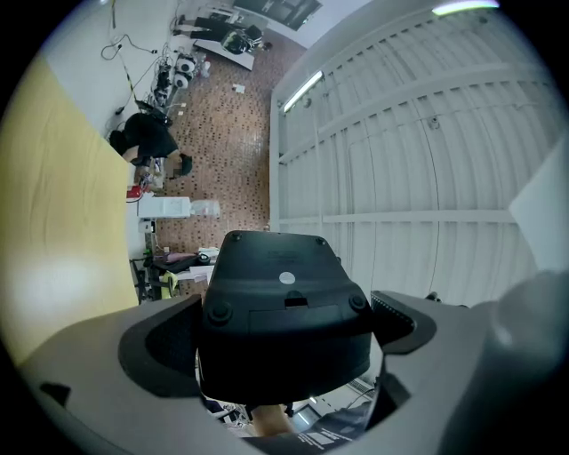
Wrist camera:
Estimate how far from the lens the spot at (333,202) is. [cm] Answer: 214.8 centimeters
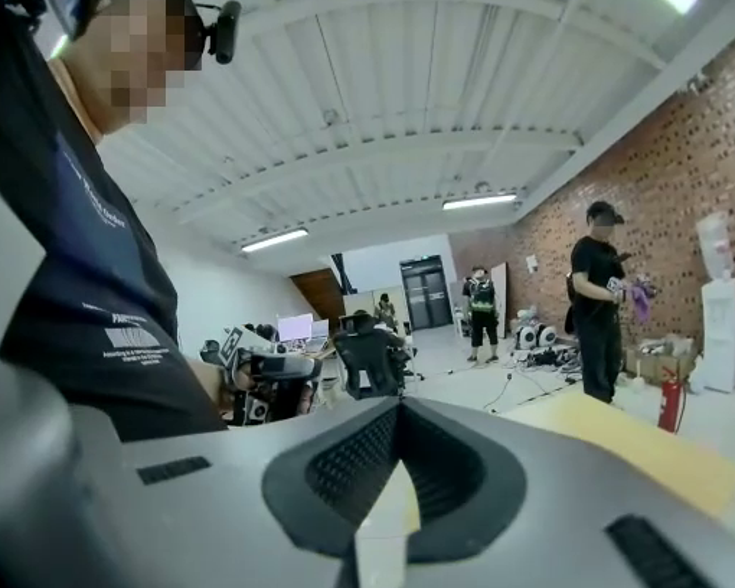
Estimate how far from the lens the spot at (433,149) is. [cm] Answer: 200.6 centimeters
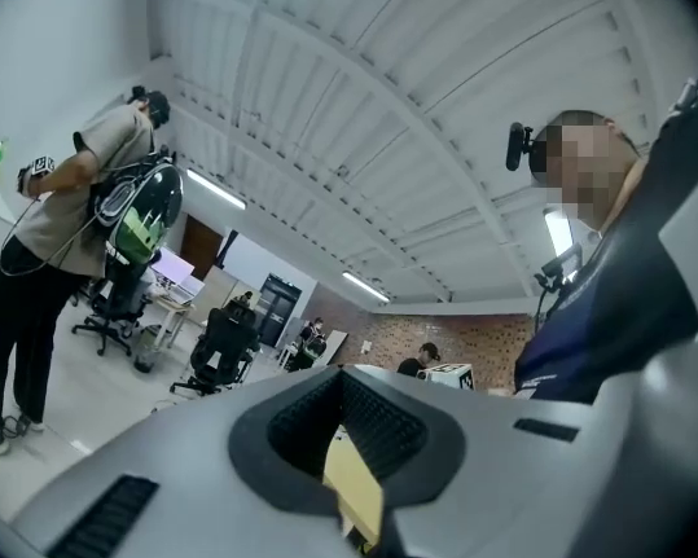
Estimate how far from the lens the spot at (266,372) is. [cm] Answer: 394.5 centimeters
